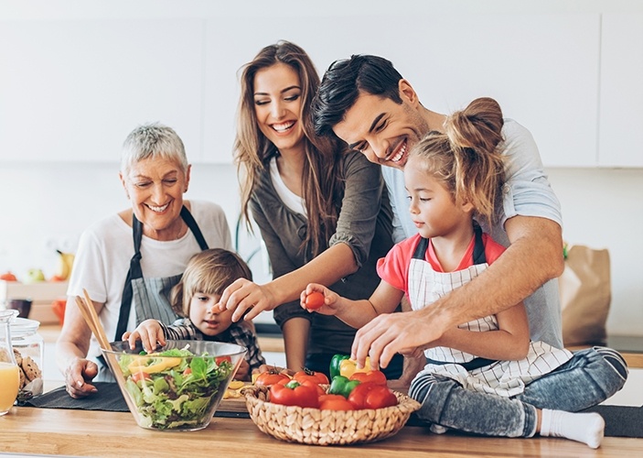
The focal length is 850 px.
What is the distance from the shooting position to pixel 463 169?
1.51 metres

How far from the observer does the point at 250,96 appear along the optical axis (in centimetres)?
203

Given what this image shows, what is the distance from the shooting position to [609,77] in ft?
9.90

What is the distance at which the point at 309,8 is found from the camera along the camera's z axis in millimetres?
3473

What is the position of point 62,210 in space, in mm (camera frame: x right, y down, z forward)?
(-1161, -84, 3791)

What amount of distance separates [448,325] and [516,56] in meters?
1.96

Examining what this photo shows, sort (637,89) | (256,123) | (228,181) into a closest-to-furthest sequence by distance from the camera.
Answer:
(256,123)
(637,89)
(228,181)

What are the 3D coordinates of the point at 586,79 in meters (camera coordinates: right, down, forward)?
(0.95, -0.54, 3.03)

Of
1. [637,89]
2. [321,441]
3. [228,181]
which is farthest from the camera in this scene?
[228,181]

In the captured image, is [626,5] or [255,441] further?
[626,5]

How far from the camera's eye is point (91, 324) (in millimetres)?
1486

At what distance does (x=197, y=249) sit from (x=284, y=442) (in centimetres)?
89

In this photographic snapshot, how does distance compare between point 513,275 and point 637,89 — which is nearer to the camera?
point 513,275

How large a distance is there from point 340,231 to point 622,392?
1471mm

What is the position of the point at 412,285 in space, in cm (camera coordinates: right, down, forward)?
(18, 11, 164)

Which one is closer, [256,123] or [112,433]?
[112,433]

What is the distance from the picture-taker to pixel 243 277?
2035 mm

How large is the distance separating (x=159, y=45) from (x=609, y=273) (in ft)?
6.23

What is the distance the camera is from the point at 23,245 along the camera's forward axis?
12.4 feet

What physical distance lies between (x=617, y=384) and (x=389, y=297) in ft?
1.60

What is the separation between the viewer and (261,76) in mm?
2012

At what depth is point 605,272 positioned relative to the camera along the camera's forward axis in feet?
10.2

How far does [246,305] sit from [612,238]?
7.51 feet
